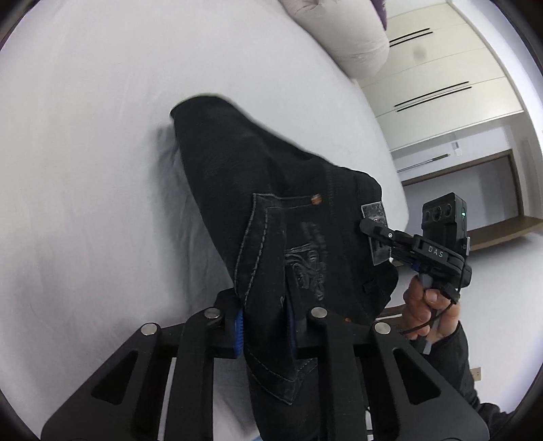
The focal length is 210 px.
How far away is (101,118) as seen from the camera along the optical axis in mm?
123

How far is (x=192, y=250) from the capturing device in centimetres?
16.8

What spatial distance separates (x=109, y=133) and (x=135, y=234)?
0.090 m

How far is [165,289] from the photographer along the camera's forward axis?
0.468ft

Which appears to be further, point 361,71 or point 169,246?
point 361,71

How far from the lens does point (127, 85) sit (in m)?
0.143

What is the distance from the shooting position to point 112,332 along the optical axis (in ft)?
0.334

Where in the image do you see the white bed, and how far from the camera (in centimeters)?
[95, 142], 11.9 centimeters

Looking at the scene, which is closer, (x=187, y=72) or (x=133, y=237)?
(x=133, y=237)

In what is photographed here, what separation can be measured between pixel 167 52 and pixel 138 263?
259 millimetres

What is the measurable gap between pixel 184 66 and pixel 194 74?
0.061 ft

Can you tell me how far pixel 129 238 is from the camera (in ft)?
0.431

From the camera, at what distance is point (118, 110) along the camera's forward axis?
0.136 m

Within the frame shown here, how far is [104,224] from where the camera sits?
0.391ft

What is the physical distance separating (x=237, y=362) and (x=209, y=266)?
0.316 feet

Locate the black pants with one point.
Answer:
[271,210]

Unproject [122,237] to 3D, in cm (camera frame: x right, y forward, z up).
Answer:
(-10.7, 12.8, -1.3)

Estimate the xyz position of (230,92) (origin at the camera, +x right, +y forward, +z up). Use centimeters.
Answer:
(-5.2, 25.3, 17.9)

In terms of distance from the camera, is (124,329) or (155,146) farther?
(155,146)
